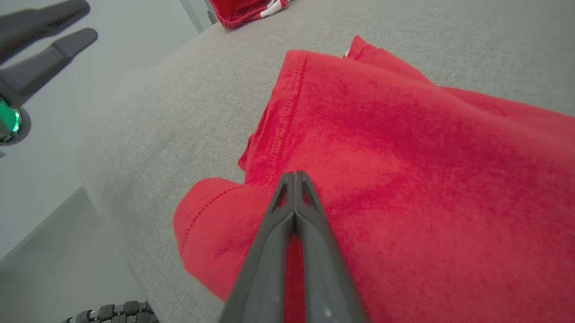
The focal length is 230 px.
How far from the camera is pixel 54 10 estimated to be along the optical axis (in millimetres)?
125

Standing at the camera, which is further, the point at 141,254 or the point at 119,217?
the point at 119,217

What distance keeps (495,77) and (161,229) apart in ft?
0.906

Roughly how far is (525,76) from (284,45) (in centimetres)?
22.6

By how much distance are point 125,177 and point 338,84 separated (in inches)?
9.74

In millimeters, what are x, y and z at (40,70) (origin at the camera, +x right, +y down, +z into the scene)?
(-187, -69, 159)

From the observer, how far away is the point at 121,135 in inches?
11.71

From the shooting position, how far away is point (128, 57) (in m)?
0.728

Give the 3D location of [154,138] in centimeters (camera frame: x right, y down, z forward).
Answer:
(-15.4, -2.6, 25.8)

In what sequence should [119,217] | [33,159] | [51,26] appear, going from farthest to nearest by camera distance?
[33,159]
[119,217]
[51,26]

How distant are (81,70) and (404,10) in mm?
866

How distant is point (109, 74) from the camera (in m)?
0.707

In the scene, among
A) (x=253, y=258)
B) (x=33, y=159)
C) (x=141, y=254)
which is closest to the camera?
(x=253, y=258)

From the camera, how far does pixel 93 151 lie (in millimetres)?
314

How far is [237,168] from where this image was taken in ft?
0.602

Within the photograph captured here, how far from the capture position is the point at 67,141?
69.7cm

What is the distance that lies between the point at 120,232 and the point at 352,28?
321 mm

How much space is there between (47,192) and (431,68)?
106.7 cm

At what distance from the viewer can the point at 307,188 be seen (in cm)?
9.3

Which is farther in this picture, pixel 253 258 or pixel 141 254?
pixel 141 254

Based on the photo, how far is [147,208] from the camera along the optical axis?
0.671 feet

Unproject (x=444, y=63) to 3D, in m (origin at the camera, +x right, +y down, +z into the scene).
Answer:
(0.123, -0.077, 0.174)

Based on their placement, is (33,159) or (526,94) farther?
(33,159)
